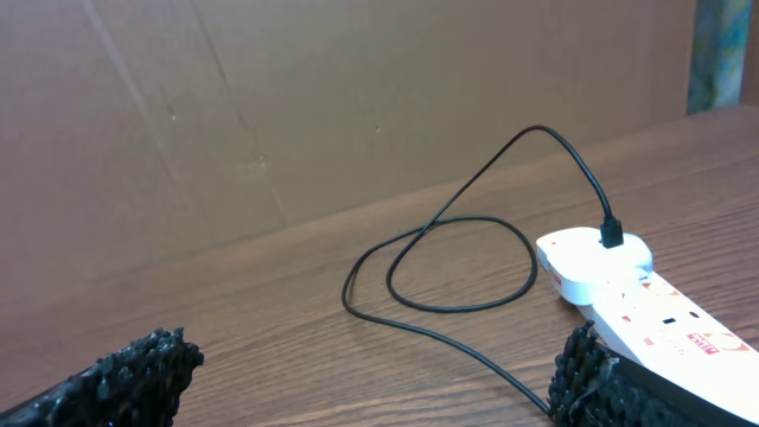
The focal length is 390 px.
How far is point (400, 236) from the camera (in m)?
0.518
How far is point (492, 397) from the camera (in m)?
0.278
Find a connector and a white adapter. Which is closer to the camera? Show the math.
Connector: pixel (612, 239), depth ≈ 29.4 cm
White adapter: pixel (655, 326), depth ≈ 25.5 cm
Depths: 25.5 < 29.4
Closer: white adapter
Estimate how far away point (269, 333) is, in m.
0.416
